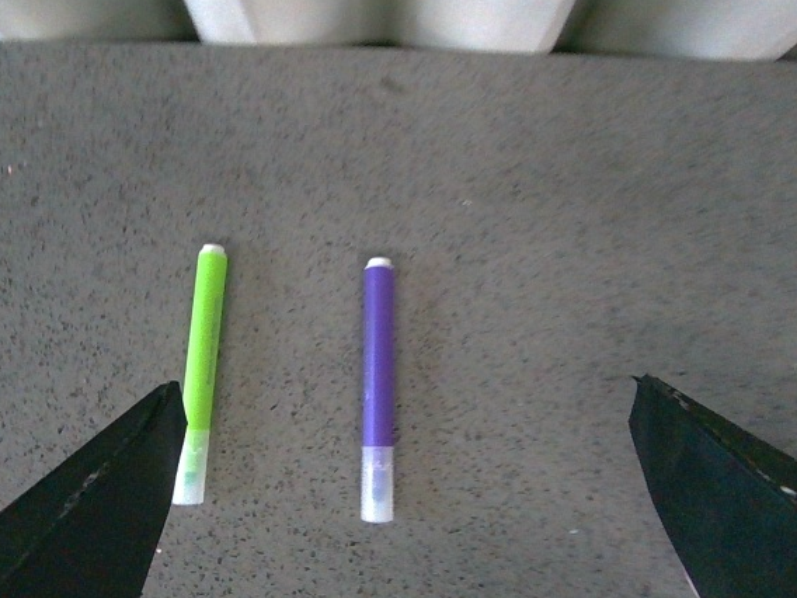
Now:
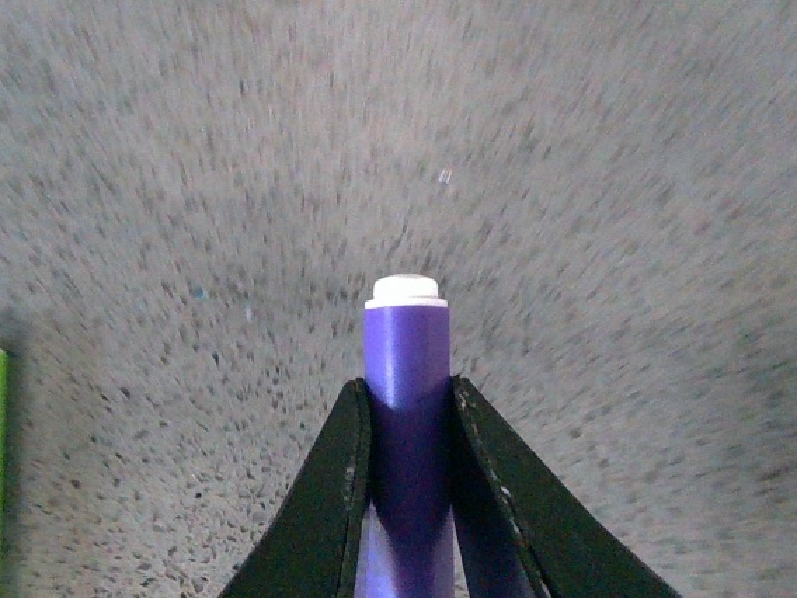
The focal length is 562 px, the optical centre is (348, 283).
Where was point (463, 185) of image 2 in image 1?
[476, 209]
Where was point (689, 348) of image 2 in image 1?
[580, 311]
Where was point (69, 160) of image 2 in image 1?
[267, 162]
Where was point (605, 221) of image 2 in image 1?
[548, 239]
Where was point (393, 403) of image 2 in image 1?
moved
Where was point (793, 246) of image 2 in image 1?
[645, 268]
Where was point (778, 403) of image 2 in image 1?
[620, 344]
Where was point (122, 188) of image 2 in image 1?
[294, 183]
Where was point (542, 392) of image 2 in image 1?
[500, 320]
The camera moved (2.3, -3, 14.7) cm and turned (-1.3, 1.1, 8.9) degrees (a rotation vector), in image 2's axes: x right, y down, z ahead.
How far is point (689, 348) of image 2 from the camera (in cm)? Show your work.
Same point in image 1: (580, 311)
Lens distortion: small
Corrected for the turn = (580, 311) rotated by (1.3, -1.1, -8.9) degrees = (568, 263)
Parallax in x = 568 - 689 = -121 px
Pixels from centre = 568 - 348 = 220 px
Depth = (focal length · move right - pixels from centre · move ahead) / parallax = (562 · 2.3 - 220 · 14.7) / (-121) = (1292.6 - 3234) / (-121) = -1941.4 / (-121) = 16.0 cm
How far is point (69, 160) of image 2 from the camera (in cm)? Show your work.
Same point in image 1: (267, 162)
Lens distortion: small
Corrected for the turn = (267, 162) rotated by (1.3, -1.1, -8.9) degrees = (237, 163)
Parallax in x = 237 - 69 = 168 px
Pixels from centre = 237 - 348 = -111 px
Depth = (focal length · move right - pixels from centre · move ahead) / parallax = (562 · 2.3 - (-111) · 14.7) / 168 = (1292.6 - (-1631.7)) / 168 = 2924.3 / 168 = 17.4 cm
